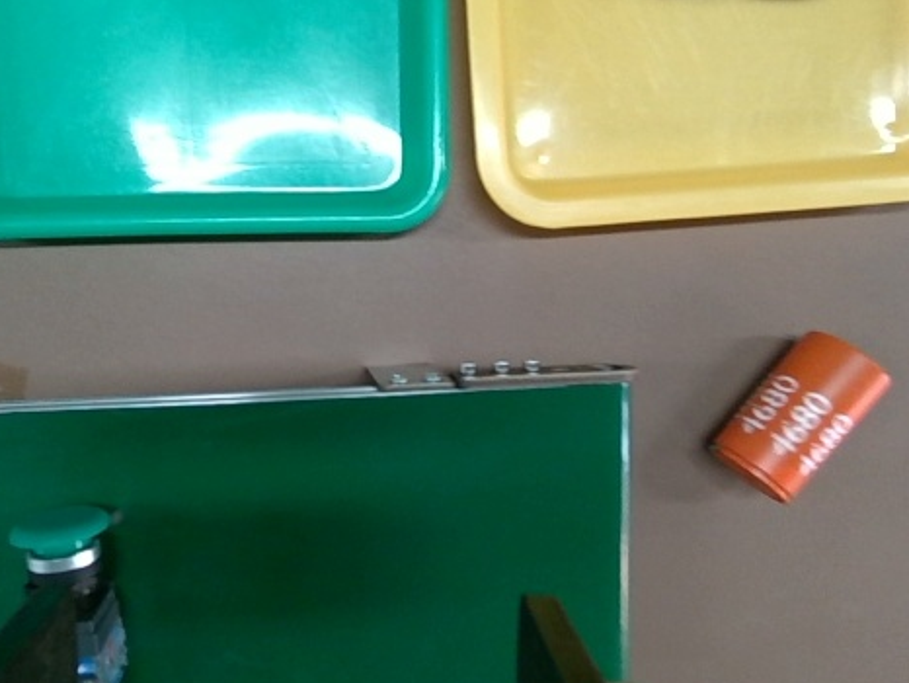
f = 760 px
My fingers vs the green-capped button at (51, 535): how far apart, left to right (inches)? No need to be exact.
4 left

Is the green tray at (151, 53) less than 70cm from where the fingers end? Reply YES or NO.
YES.

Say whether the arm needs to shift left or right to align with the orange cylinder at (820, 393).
right

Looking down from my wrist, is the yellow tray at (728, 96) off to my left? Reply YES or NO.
NO.

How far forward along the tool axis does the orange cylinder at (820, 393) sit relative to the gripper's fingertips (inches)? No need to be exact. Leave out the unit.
8

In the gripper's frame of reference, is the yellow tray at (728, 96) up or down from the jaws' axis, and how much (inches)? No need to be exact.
6 up

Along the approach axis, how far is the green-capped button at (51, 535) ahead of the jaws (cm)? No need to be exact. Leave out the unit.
14

